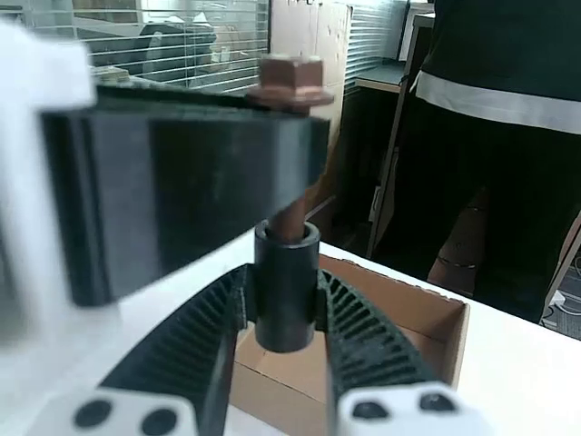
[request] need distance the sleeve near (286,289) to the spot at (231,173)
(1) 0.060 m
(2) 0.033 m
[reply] (1) 0.060 m
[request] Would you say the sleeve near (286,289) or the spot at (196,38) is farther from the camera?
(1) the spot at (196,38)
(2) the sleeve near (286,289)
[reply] (1) the spot at (196,38)
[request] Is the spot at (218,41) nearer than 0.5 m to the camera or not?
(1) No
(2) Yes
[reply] (1) No
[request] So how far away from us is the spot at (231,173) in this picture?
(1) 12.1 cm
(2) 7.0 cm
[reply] (2) 7.0 cm
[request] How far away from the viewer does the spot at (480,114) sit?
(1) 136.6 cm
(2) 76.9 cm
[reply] (2) 76.9 cm
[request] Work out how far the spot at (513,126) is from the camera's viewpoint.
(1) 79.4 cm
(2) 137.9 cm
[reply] (1) 79.4 cm
